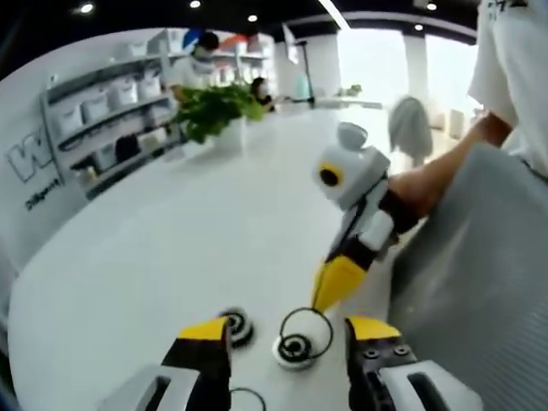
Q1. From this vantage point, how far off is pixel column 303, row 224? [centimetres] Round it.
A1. 35 cm

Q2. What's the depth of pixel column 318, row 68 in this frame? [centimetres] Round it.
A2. 439 cm

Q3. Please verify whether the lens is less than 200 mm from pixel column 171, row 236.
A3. No

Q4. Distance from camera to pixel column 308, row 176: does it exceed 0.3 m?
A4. Yes

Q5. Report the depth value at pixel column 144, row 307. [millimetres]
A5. 239 mm

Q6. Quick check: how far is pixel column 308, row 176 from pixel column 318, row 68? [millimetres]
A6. 5239 mm

